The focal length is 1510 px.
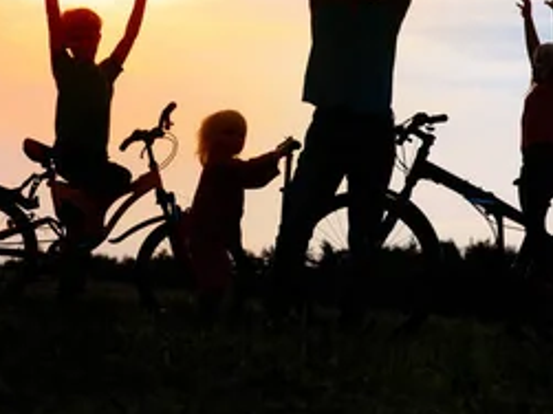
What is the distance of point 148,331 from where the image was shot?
364 inches

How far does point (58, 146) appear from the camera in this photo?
1163cm

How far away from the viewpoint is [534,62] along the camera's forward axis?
11059mm

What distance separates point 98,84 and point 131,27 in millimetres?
523

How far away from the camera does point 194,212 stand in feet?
35.9

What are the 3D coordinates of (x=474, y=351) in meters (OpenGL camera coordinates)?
(1.18, -0.86, -9.13)

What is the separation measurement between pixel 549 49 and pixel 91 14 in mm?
3473

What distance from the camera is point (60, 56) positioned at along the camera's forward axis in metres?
11.4

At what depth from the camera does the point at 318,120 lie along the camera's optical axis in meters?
9.87

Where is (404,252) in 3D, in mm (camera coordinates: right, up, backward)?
(897, -315, -10673)

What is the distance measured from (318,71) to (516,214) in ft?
6.45

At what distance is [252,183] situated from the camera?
35.4 feet

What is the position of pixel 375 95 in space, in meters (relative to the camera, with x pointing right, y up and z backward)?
(0.64, 0.72, -9.78)

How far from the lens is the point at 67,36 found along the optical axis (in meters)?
11.5

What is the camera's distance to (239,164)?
1079 centimetres
